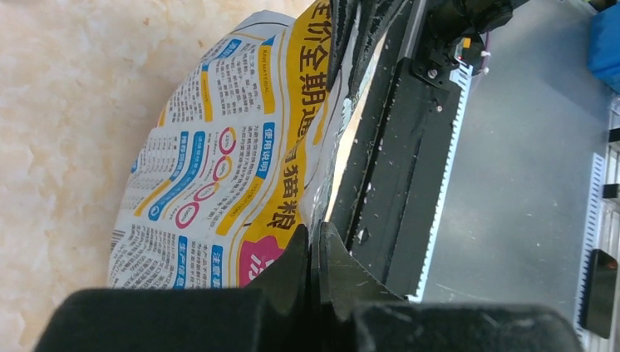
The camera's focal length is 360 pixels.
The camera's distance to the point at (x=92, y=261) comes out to 34.2cm.
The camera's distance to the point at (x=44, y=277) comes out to 32.5cm.
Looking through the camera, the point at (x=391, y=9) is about 14.1cm away.
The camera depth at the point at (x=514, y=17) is 65.0cm.
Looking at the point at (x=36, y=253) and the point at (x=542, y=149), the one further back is the point at (x=542, y=149).
